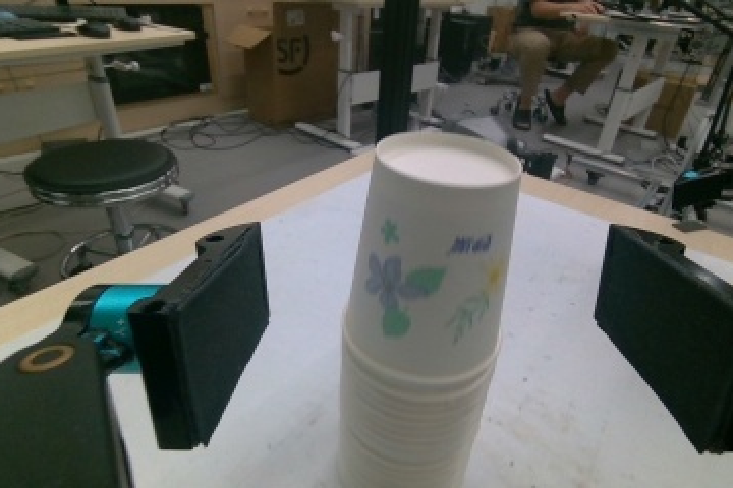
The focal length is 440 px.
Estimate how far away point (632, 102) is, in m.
2.47
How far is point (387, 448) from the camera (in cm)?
19.8
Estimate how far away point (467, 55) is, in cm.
410.4
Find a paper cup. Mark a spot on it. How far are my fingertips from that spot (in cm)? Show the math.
Where the fingertips would meet: pixel (430, 273), depth ≈ 11.4 cm
Paper cup: pixel (436, 236), depth ≈ 14.6 cm
Forward = object depth - fingertip depth = 14.6 - 11.4 = 3.2 cm
Right of the fingertips ≈ 0.5 cm
Down from the fingertips ≈ -1.0 cm
Total distance = √(forward² + right² + down²) = √(3.2² + 0.5² + (-1.0)²) = 3.4 cm
